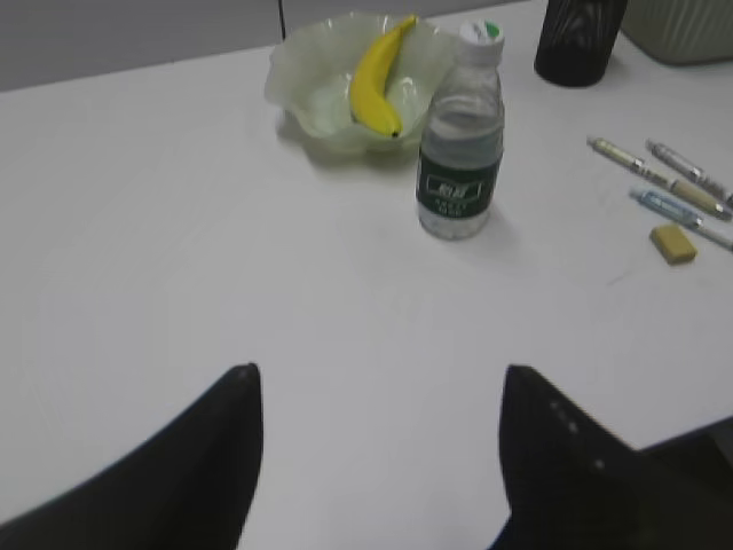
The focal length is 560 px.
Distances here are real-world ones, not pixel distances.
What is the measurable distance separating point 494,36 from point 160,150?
1.149 ft

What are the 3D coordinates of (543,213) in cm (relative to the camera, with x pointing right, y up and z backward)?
(15.7, 3.6, -49.9)

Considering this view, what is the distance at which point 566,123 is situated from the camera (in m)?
0.582

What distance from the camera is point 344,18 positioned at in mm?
620

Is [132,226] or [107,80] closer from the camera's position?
[132,226]

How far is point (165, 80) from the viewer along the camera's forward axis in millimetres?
644

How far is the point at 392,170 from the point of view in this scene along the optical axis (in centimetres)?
54.0

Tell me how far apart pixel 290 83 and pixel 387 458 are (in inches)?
15.23

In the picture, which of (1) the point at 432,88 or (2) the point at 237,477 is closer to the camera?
(2) the point at 237,477

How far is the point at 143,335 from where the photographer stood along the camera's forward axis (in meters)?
0.423

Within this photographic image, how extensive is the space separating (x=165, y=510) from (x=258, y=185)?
0.475 metres

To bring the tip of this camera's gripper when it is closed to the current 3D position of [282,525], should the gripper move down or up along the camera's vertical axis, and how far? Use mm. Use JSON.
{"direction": "down", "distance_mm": 128}

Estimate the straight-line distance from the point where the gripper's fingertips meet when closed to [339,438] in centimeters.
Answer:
26.3

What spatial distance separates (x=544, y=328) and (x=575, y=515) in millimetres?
358

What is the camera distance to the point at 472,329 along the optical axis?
16.61 inches

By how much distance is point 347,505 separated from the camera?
341mm

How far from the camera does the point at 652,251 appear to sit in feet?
1.540

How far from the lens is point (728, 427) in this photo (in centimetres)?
37.9

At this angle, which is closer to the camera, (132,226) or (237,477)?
(237,477)

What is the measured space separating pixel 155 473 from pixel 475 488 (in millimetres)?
308

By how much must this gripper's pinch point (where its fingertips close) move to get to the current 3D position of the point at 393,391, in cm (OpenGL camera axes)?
(1.6, -6.3, -26.9)

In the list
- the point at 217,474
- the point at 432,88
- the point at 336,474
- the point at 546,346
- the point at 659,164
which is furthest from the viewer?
the point at 432,88

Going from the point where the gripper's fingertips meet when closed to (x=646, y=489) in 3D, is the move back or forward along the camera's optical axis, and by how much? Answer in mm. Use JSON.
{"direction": "back", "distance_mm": 47}

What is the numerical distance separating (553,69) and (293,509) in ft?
1.698

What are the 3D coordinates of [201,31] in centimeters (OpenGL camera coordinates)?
(-19.1, 25.7, -65.5)

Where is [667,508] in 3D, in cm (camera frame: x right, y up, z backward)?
(3.7, -3.1, -6.9)

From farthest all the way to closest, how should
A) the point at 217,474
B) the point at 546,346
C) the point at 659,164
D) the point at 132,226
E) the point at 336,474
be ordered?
the point at 659,164
the point at 132,226
the point at 546,346
the point at 336,474
the point at 217,474
